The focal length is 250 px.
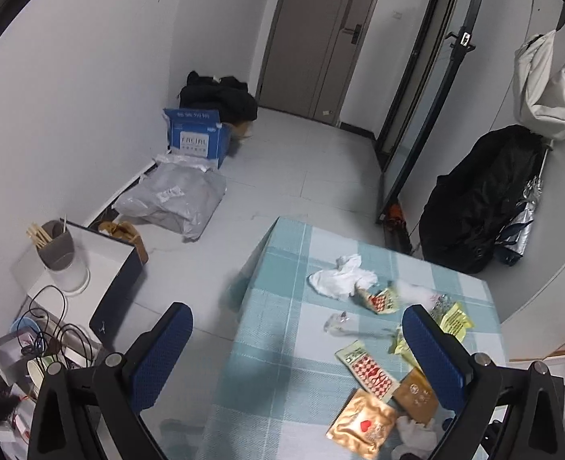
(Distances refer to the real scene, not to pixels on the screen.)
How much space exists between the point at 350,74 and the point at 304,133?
2.520 feet

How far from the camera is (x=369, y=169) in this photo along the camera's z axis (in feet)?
5.34

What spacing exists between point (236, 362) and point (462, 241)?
551 mm

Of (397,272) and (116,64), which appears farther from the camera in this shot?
(116,64)

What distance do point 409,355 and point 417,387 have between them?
0.04m

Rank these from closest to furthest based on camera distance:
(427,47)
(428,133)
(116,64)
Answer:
(116,64), (428,133), (427,47)

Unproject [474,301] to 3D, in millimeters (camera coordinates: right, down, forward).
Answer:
(334, 123, 327)

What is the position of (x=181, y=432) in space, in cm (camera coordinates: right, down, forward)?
(-24.8, 47.0, 40.4)

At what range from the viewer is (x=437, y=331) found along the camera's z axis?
0.248 ft

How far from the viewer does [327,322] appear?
0.873 feet

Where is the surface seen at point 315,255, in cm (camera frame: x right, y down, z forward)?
(4.5, 3.4, 33.8)

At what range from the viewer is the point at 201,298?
69.4 cm

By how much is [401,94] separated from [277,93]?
1.14m

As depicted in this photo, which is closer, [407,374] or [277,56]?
[407,374]

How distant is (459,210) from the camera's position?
0.48m

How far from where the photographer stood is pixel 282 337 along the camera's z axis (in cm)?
24.3

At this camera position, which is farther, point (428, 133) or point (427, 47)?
point (427, 47)

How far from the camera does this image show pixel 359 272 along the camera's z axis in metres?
0.31

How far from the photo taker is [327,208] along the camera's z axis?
3.820 feet

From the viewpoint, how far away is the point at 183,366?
20.96 inches

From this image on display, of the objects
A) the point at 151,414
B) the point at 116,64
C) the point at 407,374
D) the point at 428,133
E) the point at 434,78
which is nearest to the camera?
the point at 407,374

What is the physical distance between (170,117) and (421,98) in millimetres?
1344

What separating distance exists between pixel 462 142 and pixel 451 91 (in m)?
0.32
